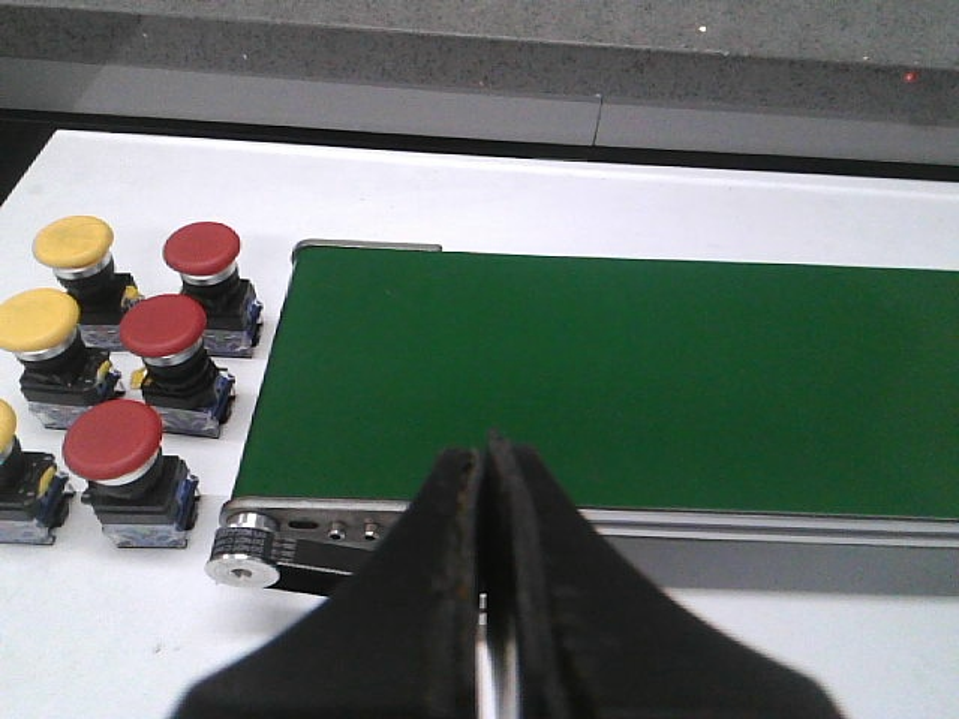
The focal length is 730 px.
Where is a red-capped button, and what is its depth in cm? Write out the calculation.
Position in the image: (201, 247)
Opposite edges: (164, 248), (239, 248)
Size in pixels = 239 - 164 = 75 px
Physical size ≈ 3.7 cm
Depth = focal length · physical size / size in pixels = 730 · 3.7 / 75 = 36.0 cm
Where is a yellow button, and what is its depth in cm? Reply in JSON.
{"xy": [75, 240], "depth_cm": 37.4}
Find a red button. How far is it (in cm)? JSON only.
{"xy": [161, 325], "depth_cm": 34.0}
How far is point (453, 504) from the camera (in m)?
0.10
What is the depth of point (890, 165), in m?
0.58
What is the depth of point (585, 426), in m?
0.32
